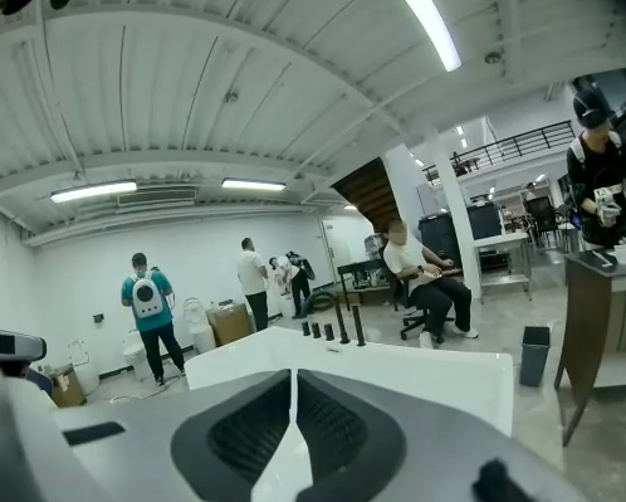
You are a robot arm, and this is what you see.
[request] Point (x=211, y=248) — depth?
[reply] 3.70 m
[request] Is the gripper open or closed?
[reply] The gripper looks nearly closed, with just a narrow gap between its dark fingers.
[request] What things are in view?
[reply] People, ceiling lights, a trash bin, boxes, tables, chairs
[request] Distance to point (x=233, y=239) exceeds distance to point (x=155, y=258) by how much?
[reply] 1.17 m
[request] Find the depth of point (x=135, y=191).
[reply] 2.20 m
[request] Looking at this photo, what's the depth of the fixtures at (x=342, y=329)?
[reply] 0.88 m
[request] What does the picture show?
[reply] A wide-angle view from a gripper shows a white-walled workshop with several people standing and one person sitting on a chair.
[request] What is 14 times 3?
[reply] 42
